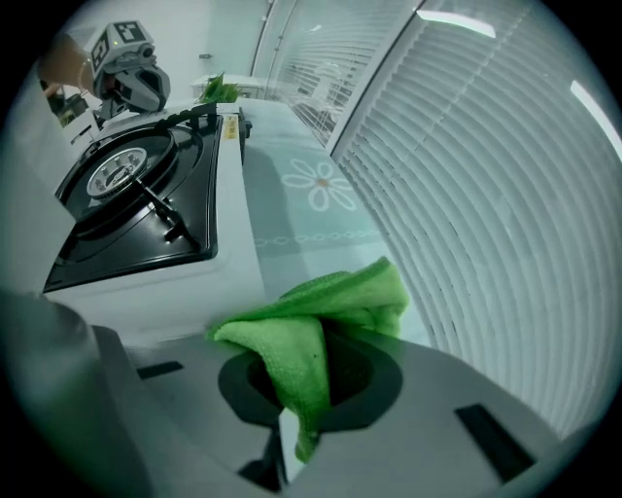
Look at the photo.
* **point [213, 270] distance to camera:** 0.068 m
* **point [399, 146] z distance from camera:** 0.216 m
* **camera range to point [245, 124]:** 0.159 m
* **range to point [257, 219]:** 0.190 m
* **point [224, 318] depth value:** 0.067 m
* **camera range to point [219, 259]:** 0.072 m
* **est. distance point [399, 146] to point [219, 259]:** 0.321 m
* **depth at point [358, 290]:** 0.076 m
